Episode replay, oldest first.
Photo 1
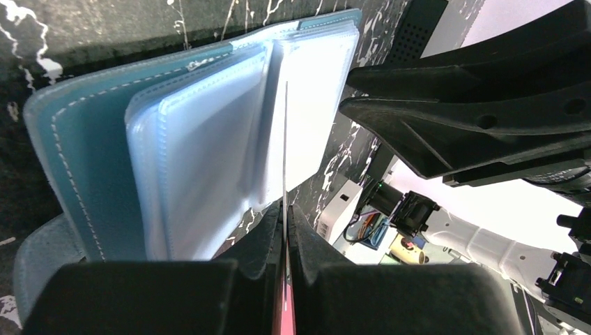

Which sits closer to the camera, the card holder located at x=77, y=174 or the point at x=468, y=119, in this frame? the card holder located at x=77, y=174
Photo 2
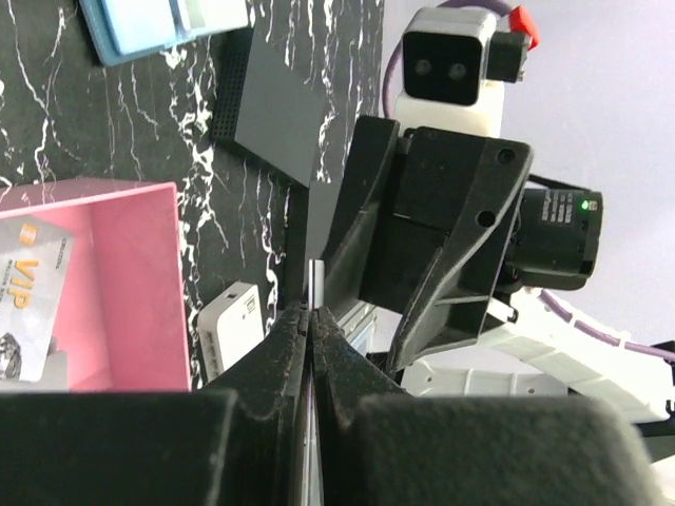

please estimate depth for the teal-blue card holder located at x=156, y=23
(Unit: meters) 0.298 m
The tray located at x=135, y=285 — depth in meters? 0.272 m
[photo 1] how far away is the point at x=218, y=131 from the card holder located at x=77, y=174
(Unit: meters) 0.045 m
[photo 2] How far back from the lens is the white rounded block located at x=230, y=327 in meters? 0.413 m
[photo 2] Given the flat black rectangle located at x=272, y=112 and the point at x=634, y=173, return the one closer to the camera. the flat black rectangle located at x=272, y=112
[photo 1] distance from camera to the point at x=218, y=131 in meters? 0.104 m
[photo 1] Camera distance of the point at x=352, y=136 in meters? 0.303 m
